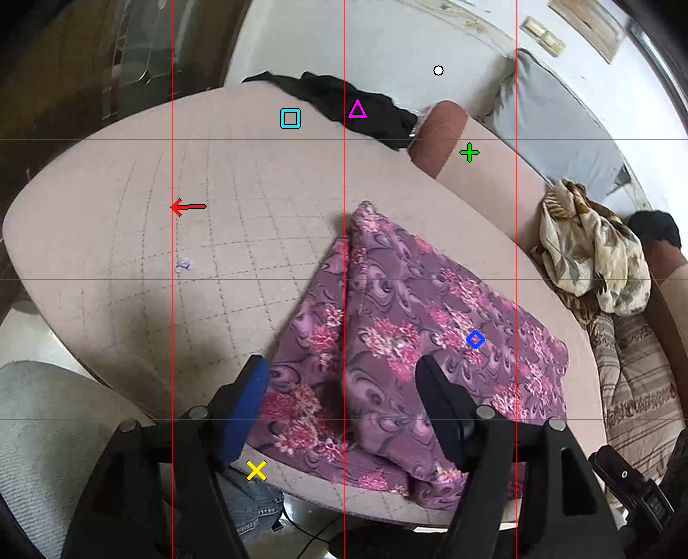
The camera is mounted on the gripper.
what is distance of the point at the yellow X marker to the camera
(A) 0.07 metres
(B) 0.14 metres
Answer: B
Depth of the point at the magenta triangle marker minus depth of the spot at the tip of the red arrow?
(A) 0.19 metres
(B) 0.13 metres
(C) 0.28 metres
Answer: C
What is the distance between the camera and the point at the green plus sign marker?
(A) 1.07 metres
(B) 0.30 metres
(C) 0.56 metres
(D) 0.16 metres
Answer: C
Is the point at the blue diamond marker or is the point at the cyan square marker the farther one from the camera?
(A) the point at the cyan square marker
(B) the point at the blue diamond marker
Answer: A
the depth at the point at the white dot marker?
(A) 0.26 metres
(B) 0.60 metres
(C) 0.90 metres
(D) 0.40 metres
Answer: B
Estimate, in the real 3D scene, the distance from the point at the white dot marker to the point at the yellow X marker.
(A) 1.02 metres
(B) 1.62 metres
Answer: A
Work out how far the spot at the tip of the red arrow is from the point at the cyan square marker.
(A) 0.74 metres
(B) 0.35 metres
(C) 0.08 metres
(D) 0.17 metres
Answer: B
